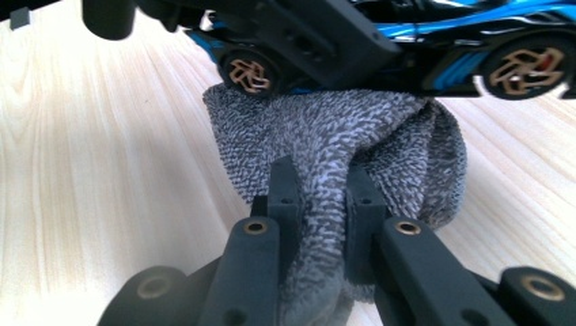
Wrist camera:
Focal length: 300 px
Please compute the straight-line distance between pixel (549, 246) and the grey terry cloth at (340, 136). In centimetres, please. 13.9 cm
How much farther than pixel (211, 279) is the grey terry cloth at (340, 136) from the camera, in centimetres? 2.1 cm
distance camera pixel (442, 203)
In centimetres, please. 10.4 cm
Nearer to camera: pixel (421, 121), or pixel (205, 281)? pixel (205, 281)
